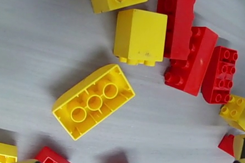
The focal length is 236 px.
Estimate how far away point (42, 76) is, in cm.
18.1
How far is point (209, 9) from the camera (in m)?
0.253
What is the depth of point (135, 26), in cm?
17.8
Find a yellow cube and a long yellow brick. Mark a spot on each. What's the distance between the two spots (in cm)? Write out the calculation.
Yellow cube: at (139, 36), depth ≈ 18.1 cm
Long yellow brick: at (93, 101), depth ≈ 18.7 cm
Gap across the image ≈ 6.3 cm
Depth gap = 18.7 - 18.1 = 0.6 cm
Distance = √(gap across the image² + depth gap²) = √(6.3² + 0.6²) = 6.3 cm
